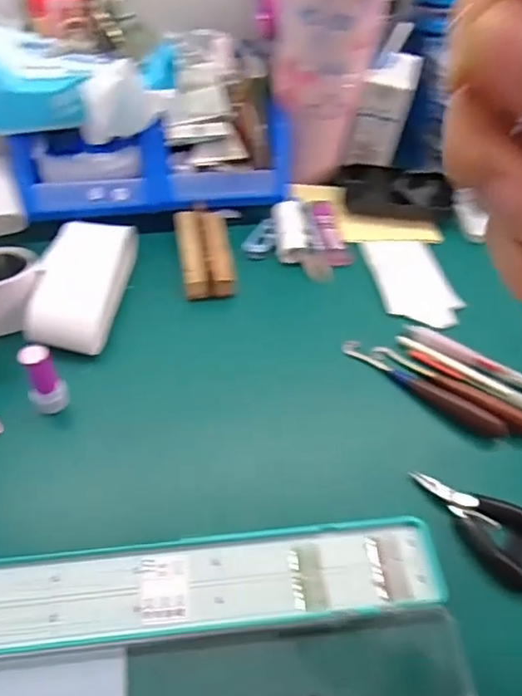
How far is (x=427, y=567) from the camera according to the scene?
36.3cm

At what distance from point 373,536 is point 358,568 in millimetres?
24

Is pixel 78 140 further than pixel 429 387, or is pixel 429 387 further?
pixel 78 140

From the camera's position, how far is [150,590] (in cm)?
33.8

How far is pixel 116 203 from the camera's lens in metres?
0.504

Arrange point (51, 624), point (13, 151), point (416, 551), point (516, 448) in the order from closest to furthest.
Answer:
point (51, 624), point (416, 551), point (516, 448), point (13, 151)

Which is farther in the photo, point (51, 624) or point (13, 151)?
point (13, 151)

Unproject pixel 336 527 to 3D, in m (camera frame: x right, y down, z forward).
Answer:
(0.050, 0.119, 0.374)

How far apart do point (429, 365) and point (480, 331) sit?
5.9 centimetres

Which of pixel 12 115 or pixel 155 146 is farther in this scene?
pixel 155 146

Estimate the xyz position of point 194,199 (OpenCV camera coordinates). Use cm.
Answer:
(-6.0, -13.3, 51.9)

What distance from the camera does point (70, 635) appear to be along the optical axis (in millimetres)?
322

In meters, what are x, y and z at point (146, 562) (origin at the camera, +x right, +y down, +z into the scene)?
(-0.072, 0.135, 0.349)

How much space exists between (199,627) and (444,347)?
0.939 ft

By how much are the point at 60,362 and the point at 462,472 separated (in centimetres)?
31.9

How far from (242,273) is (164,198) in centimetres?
9.5

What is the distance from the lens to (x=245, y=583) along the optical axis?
0.348 meters

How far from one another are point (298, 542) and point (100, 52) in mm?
431

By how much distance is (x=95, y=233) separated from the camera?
479 mm

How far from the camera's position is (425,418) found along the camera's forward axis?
0.446 m

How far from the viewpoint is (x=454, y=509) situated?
389 mm

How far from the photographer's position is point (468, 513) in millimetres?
388

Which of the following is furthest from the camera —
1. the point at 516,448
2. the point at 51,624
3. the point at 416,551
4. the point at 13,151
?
the point at 13,151
